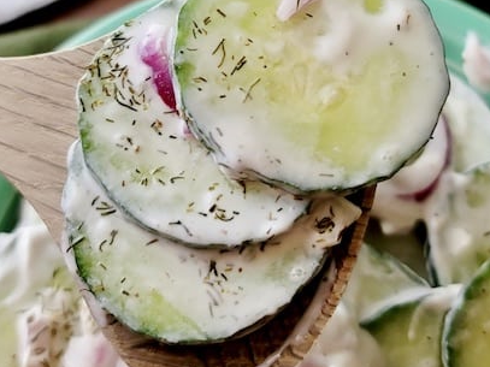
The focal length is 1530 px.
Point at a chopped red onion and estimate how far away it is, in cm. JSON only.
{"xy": [158, 64], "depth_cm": 29.6}
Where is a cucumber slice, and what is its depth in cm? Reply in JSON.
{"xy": [192, 272], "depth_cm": 28.7}
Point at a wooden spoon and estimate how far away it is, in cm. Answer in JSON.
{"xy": [35, 167], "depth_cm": 31.3}
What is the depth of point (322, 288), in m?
0.299
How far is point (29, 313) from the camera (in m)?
0.370
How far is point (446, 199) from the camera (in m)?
0.366
